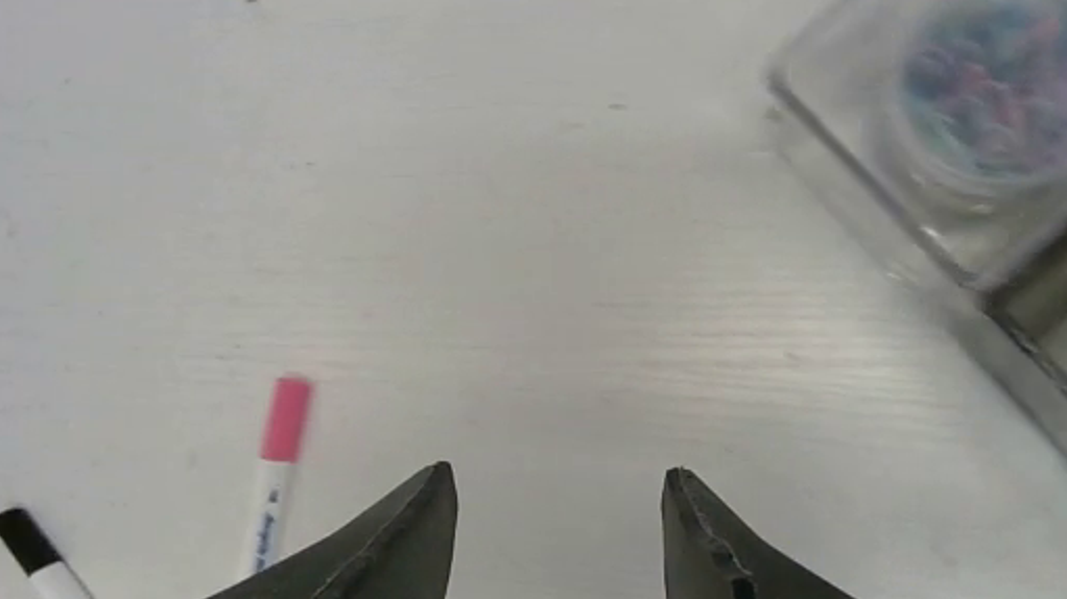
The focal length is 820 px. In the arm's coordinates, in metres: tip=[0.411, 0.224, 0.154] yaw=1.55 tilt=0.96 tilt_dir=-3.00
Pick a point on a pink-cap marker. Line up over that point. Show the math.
Pink-cap marker: at (291, 397)
Going straight down, the gripper lands at: (662, 469)
Error right in the picture ~ -0.140 m
Error up in the picture ~ 0.026 m
Picture right, in the arm's axes = (cos(yaw), sin(yaw)) = (cos(1.55), sin(1.55)) = (0.021, 1.000)
Picture up, in the arm's axes = (-sin(yaw), cos(yaw)) = (-1.000, 0.021)
Move = error right * picture right + error up * picture up = -0.140 * (0.021, 1.000) + 0.026 * (-1.000, 0.021) = (-0.029, -0.139) m
New position = tip + move = (0.411, 0.224) + (-0.029, -0.139) = (0.382, 0.085) m
Distance to move = sqrt((-0.029)**2 + (-0.139)**2) = 0.142 m
Lined up before moving (within 0.02 m)? 0.142 >= 0.02, so no
